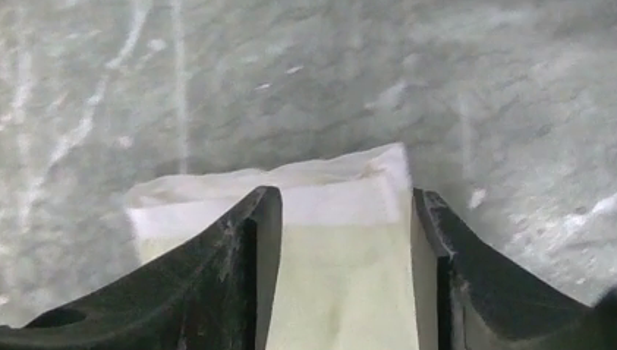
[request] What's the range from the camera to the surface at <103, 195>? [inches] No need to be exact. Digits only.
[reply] 13
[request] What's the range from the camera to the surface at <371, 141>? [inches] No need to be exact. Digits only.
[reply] 9
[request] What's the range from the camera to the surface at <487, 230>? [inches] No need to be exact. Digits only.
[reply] 8
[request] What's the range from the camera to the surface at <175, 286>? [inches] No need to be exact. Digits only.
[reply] 4
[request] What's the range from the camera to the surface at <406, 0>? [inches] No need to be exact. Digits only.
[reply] 8
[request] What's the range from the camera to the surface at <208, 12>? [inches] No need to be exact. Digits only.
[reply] 10
